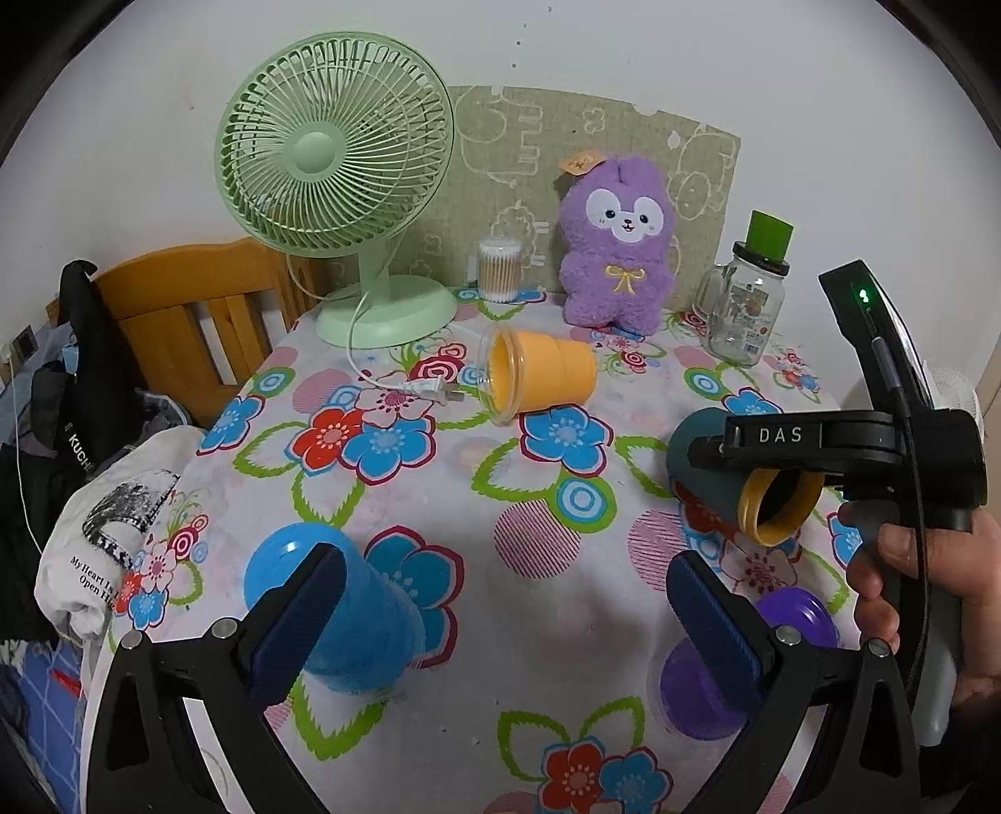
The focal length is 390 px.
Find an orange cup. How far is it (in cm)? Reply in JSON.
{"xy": [538, 376], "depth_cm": 27.4}
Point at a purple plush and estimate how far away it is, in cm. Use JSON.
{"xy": [617, 245], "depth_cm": 37.3}
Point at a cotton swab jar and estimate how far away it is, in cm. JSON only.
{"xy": [499, 270], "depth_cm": 44.9}
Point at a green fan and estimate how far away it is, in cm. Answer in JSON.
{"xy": [338, 188], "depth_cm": 24.2}
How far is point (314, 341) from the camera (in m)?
0.400
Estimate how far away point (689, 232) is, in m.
0.434
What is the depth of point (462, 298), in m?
0.485
